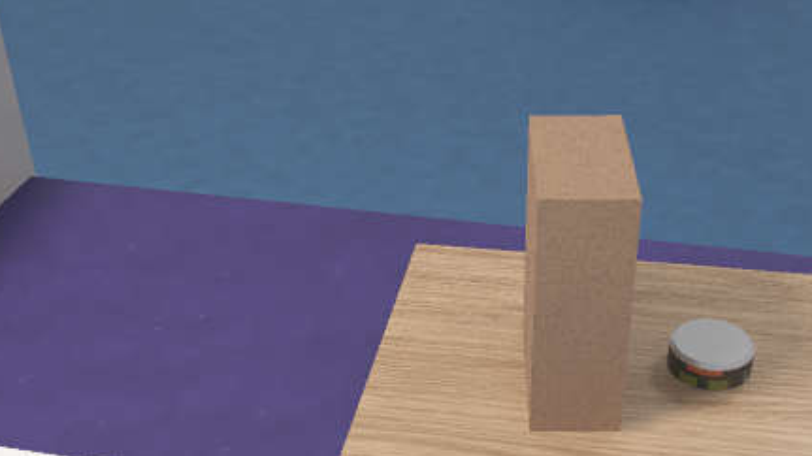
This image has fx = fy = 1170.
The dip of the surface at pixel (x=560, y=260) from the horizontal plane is 90 degrees.
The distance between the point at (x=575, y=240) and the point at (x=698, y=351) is 24 centimetres.
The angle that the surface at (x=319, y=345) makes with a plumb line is 90 degrees.
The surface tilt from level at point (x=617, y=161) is 0 degrees.
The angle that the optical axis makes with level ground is 31 degrees.
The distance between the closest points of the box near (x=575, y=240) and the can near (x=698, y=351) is 6 centimetres.
